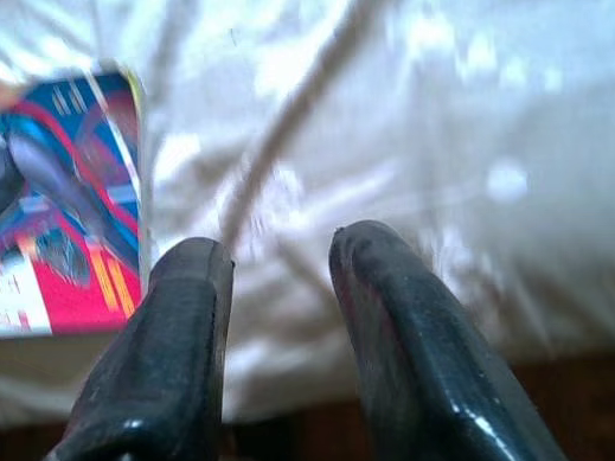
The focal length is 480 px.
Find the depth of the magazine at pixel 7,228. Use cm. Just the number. 26.3
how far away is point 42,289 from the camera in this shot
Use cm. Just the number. 26.3
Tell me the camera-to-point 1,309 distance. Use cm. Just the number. 26.7
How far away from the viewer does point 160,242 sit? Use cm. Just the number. 27.2
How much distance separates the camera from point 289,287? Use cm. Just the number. 27.6
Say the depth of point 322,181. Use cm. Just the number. 26.8
